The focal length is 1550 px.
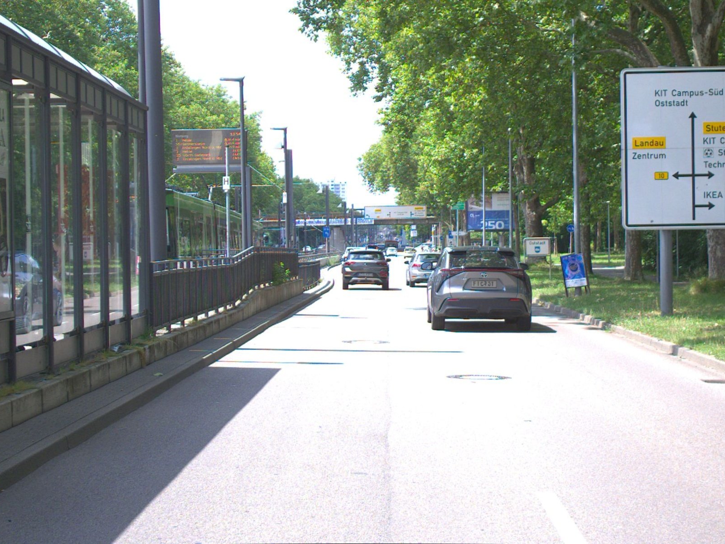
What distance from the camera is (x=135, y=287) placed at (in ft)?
58.3

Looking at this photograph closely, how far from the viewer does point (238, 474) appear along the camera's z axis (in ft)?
33.8

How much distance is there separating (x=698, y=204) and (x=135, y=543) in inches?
969

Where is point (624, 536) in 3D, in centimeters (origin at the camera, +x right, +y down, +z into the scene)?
(140, 141, 831)

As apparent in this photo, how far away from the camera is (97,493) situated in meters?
9.44

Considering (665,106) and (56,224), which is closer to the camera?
(56,224)

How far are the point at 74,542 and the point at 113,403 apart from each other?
5.83 m

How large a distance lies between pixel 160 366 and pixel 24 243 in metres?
5.79

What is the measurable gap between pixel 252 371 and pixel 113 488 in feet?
30.5

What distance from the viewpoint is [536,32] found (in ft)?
147

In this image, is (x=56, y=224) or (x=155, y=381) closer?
(x=56, y=224)

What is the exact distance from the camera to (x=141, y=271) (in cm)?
1786

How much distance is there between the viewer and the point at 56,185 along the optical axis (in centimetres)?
1364

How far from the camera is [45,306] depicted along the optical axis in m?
13.0

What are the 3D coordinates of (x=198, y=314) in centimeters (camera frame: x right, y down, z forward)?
(-235, 61, 2220)

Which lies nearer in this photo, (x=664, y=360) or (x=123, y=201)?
(x=123, y=201)

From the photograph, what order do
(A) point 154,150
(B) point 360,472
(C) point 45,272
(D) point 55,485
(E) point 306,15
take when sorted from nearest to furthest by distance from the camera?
1. (D) point 55,485
2. (B) point 360,472
3. (C) point 45,272
4. (A) point 154,150
5. (E) point 306,15

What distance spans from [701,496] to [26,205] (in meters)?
5.75

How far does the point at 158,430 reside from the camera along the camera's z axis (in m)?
12.6

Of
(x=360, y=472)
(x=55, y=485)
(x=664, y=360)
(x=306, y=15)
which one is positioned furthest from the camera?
(x=306, y=15)

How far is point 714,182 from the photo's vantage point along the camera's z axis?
3103 cm

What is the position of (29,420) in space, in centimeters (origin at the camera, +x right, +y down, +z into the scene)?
(-251, 111, 1170)

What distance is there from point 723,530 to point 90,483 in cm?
393
